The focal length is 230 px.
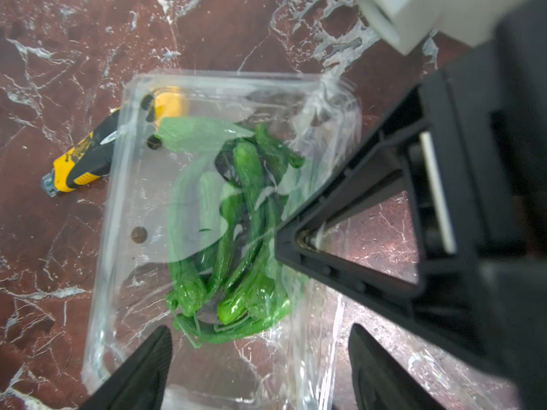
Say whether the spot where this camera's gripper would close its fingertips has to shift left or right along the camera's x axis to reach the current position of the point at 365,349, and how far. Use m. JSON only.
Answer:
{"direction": "right", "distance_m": 0.038}

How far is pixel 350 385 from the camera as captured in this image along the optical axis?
0.174 metres

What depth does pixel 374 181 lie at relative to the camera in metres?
0.084

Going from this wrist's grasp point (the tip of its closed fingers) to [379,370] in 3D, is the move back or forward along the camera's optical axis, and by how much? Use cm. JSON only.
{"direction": "back", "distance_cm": 2.2}

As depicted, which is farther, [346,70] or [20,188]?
[20,188]

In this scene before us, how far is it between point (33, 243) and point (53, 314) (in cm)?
6.6

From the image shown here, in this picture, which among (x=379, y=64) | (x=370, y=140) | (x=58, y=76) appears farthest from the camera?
(x=58, y=76)

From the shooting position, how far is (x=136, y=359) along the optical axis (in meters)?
0.072

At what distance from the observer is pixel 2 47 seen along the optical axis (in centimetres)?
20.8

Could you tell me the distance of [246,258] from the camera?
0.481 feet

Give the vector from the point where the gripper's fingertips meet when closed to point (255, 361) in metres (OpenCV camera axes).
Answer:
(-0.008, 0.066, 0.086)

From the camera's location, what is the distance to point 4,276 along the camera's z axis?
0.208 metres

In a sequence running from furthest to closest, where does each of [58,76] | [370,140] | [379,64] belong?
[58,76], [379,64], [370,140]

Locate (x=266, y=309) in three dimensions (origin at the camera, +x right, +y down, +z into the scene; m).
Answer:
(-0.005, 0.062, 0.146)

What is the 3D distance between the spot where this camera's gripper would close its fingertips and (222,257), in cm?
6.0

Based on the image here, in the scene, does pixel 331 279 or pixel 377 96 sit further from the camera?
pixel 377 96

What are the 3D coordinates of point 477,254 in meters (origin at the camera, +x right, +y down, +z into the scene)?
(0.040, 0.009, 0.048)

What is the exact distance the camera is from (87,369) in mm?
197

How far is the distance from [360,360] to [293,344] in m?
0.103

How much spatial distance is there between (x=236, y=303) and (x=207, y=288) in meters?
0.020

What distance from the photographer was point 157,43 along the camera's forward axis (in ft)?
0.624

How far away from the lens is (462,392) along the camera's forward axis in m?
0.166

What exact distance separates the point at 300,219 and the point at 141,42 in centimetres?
20.9

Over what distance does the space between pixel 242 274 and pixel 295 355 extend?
0.261ft

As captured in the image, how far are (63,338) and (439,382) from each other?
1.027 ft

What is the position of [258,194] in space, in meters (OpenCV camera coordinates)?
(-0.011, -0.007, 0.152)

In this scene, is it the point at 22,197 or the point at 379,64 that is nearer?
the point at 379,64
